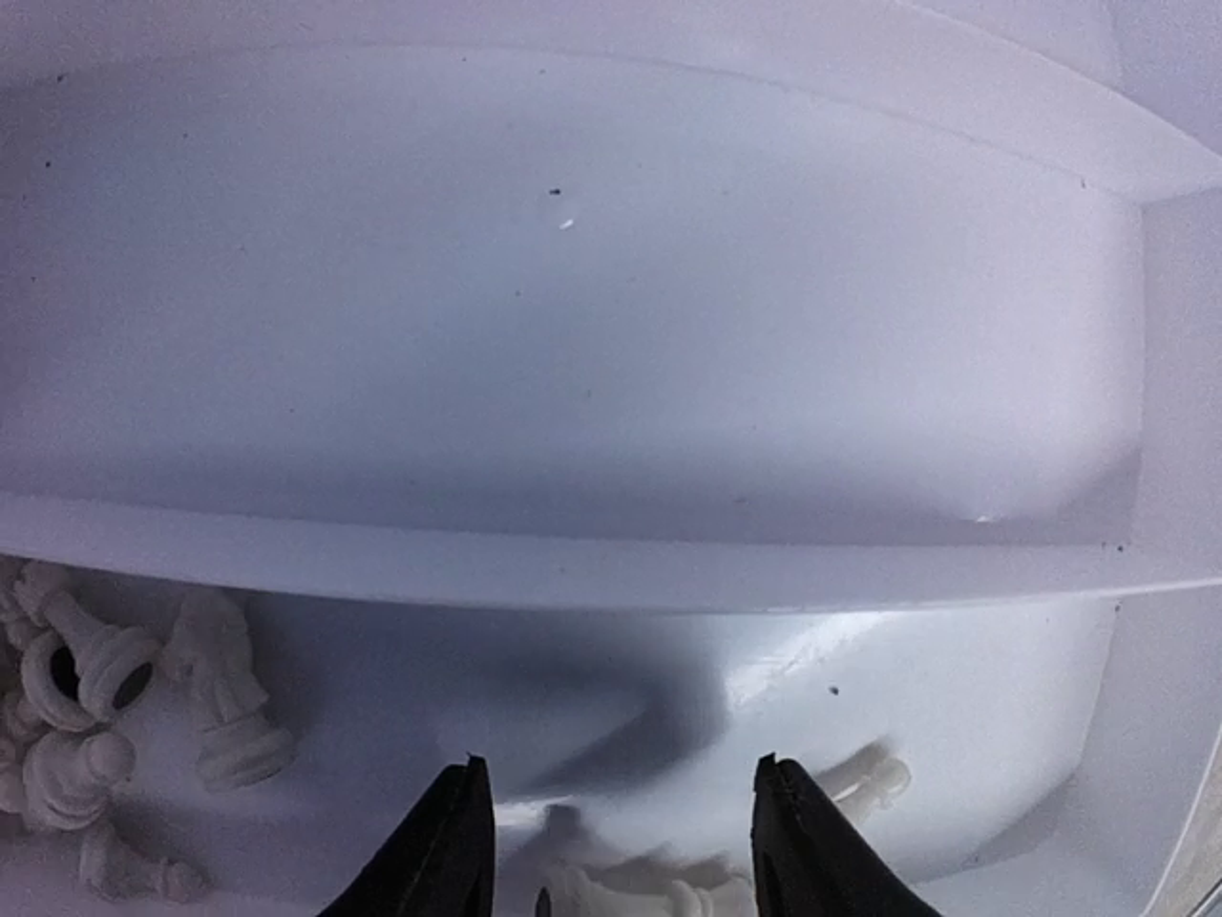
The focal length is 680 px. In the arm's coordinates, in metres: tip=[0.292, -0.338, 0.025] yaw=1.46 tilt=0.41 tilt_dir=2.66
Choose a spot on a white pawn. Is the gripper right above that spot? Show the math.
White pawn: pixel (117, 870)
Spot straight below the gripper: (609, 753)
Error right in the picture: about -0.098 m
Error up in the picture: about -0.025 m
Picture right, in the arm's axes = (cos(yaw), sin(yaw)) = (cos(1.46), sin(1.46)) = (0.111, 0.994)
Picture up, in the arm's axes = (-sin(yaw), cos(yaw)) = (-0.994, 0.111)
Move = error right * picture right + error up * picture up = -0.098 * (0.111, 0.994) + (-0.025) * (-0.994, 0.111) = (0.014, -0.100) m
Target = tip + move = (0.292, -0.338) + (0.014, -0.100) = (0.306, -0.438) m
Distance to move = sqrt(0.014^2 + (-0.100)^2) = 0.101 m
Lined up (within 0.02 m)? 0.101 >= 0.02, so no
